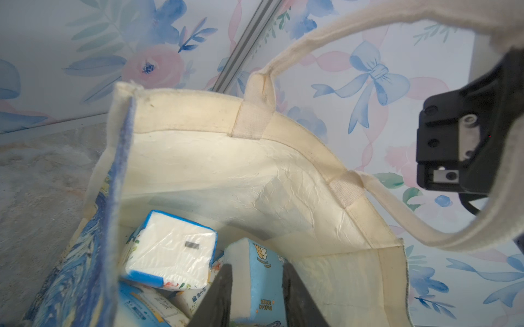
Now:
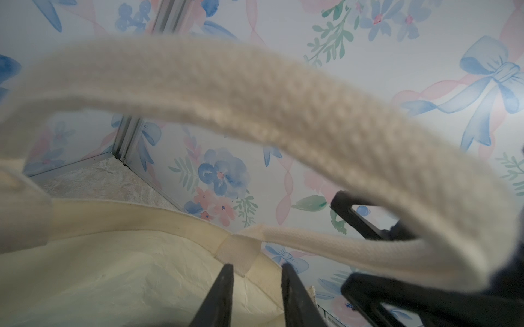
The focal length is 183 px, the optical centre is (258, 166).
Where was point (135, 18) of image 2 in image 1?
out of view
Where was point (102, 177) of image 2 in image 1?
hidden
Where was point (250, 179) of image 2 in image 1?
[328, 142]
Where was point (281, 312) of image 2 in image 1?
[365, 248]
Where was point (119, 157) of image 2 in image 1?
hidden
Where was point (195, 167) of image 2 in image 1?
hidden
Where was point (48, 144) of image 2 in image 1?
[180, 77]
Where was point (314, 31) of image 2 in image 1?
out of view
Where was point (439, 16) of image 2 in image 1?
out of view
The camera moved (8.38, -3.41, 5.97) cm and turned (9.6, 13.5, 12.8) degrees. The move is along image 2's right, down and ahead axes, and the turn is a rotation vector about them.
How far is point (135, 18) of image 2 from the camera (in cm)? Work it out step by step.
Same point in image 1: out of view, so can't triangulate
Depth by eye ≈ 35.3 cm
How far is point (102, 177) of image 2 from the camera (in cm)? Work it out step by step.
Same point in image 1: hidden, so can't triangulate
Depth by eye ≈ 43.8 cm
